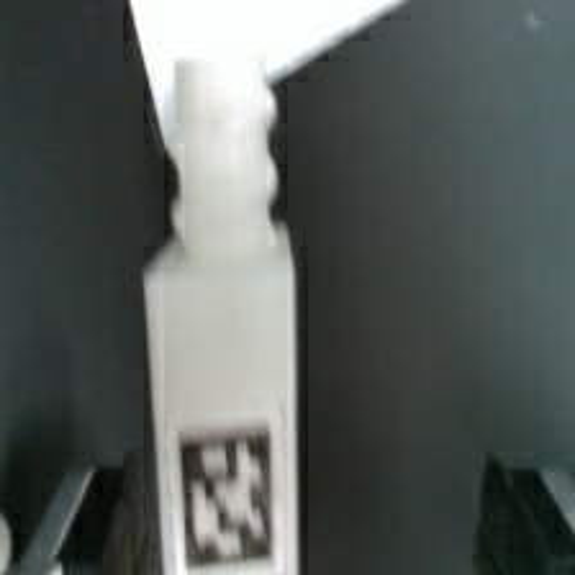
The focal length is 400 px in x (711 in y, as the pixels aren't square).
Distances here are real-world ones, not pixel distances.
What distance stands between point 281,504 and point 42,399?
7.4 cm

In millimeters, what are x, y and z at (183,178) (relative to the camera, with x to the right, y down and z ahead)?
(-23, -13, 87)

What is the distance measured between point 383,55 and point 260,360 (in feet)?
0.188

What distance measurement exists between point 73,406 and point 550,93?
0.469 feet

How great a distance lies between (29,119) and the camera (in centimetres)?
10.6

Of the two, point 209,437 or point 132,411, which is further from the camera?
point 132,411

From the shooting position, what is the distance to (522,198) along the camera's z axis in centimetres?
11.6

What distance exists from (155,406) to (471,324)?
89mm

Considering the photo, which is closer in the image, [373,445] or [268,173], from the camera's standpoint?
[268,173]

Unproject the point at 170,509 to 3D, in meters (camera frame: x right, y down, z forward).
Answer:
(-0.027, 0.029, 0.091)

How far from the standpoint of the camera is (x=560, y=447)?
0.419ft

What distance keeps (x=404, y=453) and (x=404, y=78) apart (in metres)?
0.063

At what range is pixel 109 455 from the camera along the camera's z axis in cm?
12.0

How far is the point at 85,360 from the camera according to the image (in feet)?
0.380

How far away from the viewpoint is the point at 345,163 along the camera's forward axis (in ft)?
0.366

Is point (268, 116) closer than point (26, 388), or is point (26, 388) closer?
point (268, 116)

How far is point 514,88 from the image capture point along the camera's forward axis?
111 mm

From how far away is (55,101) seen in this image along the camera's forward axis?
105 millimetres

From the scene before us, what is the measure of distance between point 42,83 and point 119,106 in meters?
0.019

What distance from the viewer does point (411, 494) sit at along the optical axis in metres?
0.127

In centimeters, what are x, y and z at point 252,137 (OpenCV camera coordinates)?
(-0.8, -1.7, 8.6)
